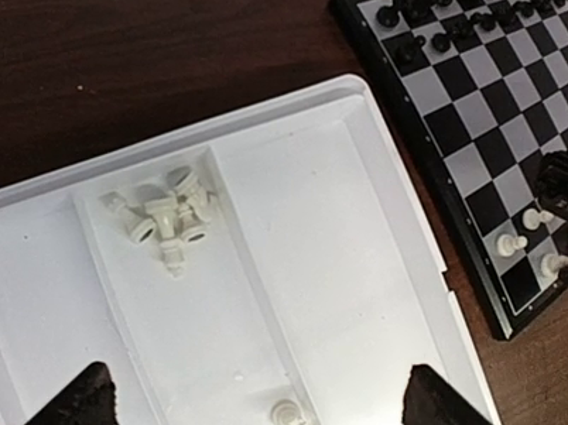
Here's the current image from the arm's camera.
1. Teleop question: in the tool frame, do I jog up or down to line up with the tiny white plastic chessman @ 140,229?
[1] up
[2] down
[2]
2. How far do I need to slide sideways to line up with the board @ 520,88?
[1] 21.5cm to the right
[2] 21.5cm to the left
[1]
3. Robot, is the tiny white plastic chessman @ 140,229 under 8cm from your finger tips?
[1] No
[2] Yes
[1]
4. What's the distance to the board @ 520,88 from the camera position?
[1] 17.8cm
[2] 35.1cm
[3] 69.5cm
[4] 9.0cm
[2]
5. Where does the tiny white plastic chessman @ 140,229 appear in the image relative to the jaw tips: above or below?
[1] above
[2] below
[1]
